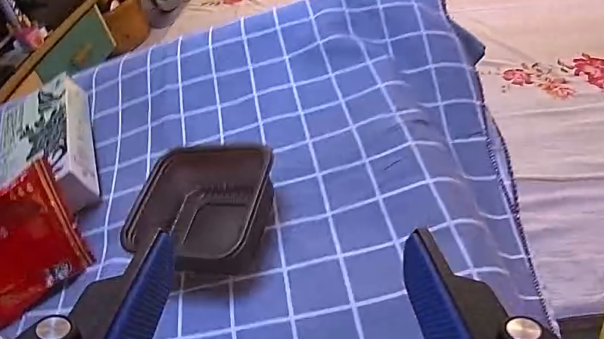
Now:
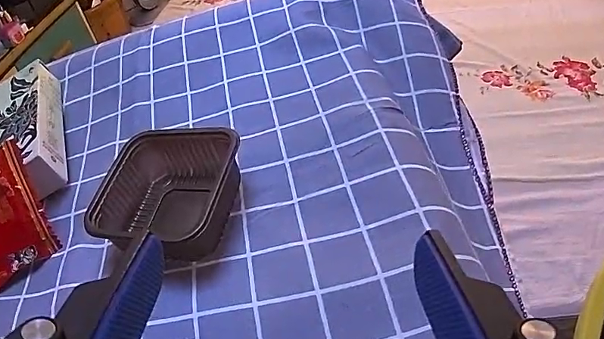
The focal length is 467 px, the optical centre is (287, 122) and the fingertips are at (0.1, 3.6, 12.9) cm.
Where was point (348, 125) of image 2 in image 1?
[378, 138]
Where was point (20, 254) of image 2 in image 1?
[54, 269]
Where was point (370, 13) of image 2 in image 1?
[396, 23]
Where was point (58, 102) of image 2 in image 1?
[87, 115]
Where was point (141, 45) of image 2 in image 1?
[168, 56]
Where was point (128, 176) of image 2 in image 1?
[161, 191]
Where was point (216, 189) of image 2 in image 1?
[251, 205]
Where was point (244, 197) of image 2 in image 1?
[278, 211]
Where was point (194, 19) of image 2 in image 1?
[221, 30]
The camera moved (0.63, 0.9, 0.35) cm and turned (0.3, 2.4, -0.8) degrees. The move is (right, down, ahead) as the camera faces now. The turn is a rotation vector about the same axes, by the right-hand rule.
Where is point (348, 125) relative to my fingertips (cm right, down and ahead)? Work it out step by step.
In image 1: (378, 138)
Lens distortion: small
Corrected for the turn = (378, 138) rotated by (-0.3, -2.4, 0.8) degrees = (358, 141)
Parallax in y = 141 − 125 = 16 px
Pixels from centre = 141 − 122 = 19 px
Depth = (focal length × move down − pixels from centre × move ahead) ÷ parallax = (467 × 0.9 − 19 × 0.35) ÷ 16 = (420.3 − 6.65) ÷ 16 = 413.65 ÷ 16 = 25.9 cm
Right of the camera = (x − centre x) × depth ÷ focal length = (348 − 287) × 25.9 ÷ 467 = 3.4 cm
Down from the camera = (y − centre y) × depth ÷ focal length = (125 − 122) × 25.9 ÷ 467 = 0.2 cm
Offset = (right, down, depth) − fingertips = (3.4, 0.2, 25.9) − (0.1, 3.6, 12.9) = (3.3, -3.4, 13.0) cm
Would the fingertips close on that exact spot? no
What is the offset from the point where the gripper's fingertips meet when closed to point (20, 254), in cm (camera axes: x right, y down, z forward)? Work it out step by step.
In image 1: (54, 269)
Lens distortion: too large to triangulate
Estimated depth ≈ 22.4 cm
Right of the camera ≈ -15.0 cm
Down from the camera ≈ 7.4 cm
Offset = (right, down, depth) − fingertips = (-15.0, 7.4, 22.4) − (0.1, 3.6, 12.9) = (-15.1, 3.8, 9.5) cm
Would the fingertips close on that exact spot? no
